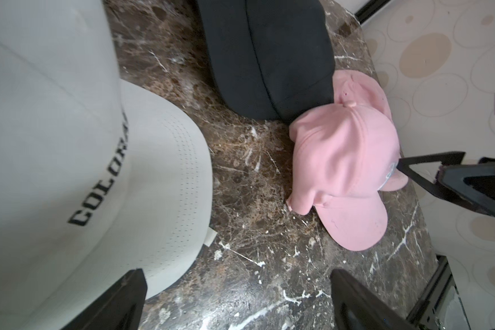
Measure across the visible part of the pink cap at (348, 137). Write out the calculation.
Real size ≈ 29.2 cm
Endpoints: (344, 247), (351, 71)
Apparent size = √((351 − 344)² + (247 − 71)²) = 176 px
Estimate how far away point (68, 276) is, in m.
0.119
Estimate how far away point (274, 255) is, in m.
0.229
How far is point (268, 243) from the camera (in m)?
0.228
